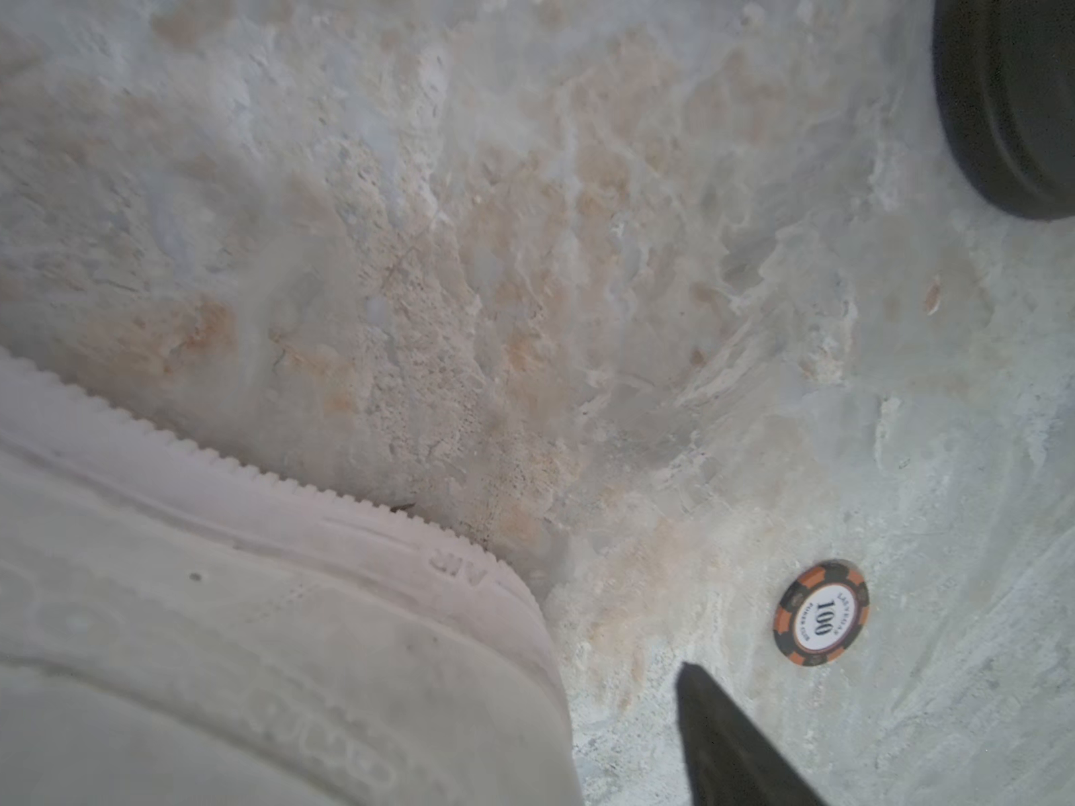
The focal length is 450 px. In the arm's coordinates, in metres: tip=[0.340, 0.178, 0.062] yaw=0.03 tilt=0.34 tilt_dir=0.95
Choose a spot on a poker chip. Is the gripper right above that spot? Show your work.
Poker chip: at (822, 613)
Spot straight below the gripper: (491, 578)
Error right in the image ≈ 0.132 m
Error up in the image ≈ -0.032 m
Image right, in the arm's axes = (cos(yaw), sin(yaw)) = (cos(0.03), sin(0.03)) = (1.000, 0.030)
Image up, in the arm's axes = (-sin(yaw), cos(yaw)) = (-0.030, 1.000)
Move = error right * image right + error up * image up = 0.132 * (1.000, 0.030) + (-0.032) * (-0.030, 1.000) = (0.133, -0.028) m
Goal = tip + move = (0.340, 0.178) + (0.133, -0.028) = (0.473, 0.150) m
Length of the move = sqrt(0.133^2 + (-0.028)^2) = 0.136 m
Lined up (within 0.02 m)? 0.136 >= 0.02, so no
